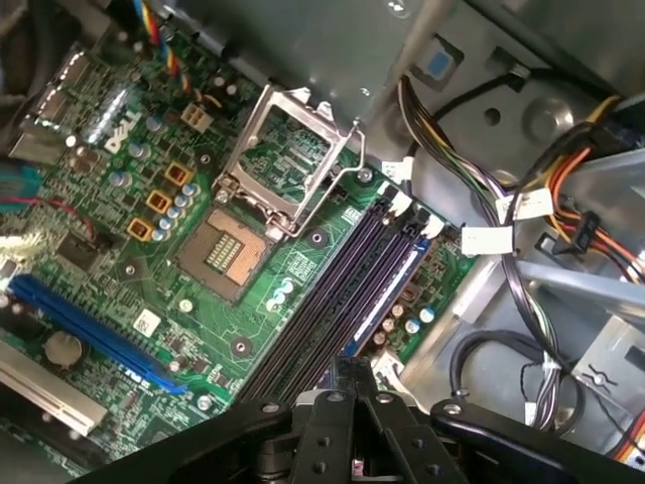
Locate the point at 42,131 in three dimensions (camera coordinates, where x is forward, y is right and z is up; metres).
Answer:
(0.204, -0.145, 0.059)

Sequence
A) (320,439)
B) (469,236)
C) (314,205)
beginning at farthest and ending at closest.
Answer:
(314,205), (469,236), (320,439)

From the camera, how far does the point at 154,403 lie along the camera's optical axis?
227 mm

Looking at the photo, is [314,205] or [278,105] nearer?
[278,105]

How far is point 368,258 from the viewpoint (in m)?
0.217

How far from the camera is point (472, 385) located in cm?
24.0

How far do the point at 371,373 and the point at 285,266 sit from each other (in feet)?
0.326

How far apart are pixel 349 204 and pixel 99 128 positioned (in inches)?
5.65

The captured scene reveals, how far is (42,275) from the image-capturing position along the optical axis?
0.730 ft

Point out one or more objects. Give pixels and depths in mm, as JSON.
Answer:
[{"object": "bare processor socket", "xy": [226, 247], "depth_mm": 221}, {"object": "ram", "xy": [387, 288], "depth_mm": 210}, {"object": "green motherboard", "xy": [302, 271], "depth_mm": 223}]

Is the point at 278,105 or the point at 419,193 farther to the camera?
the point at 419,193

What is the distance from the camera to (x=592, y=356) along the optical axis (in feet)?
0.596

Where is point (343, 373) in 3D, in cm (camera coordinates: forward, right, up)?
(13.6, 0.7, -4.3)

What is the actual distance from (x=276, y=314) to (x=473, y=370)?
0.405 feet

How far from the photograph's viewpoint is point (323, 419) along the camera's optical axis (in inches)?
3.86

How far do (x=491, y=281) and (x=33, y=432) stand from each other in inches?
10.79

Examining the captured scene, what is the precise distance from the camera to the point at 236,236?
0.717ft

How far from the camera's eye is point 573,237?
0.654ft
